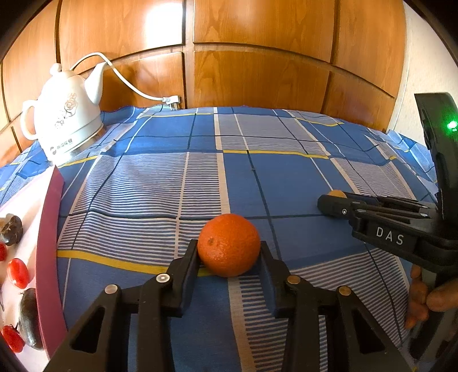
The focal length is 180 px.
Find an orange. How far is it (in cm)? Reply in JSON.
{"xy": [229, 242], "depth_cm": 9.5}
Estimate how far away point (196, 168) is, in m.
0.19
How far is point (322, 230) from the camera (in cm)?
14.0
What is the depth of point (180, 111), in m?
0.35
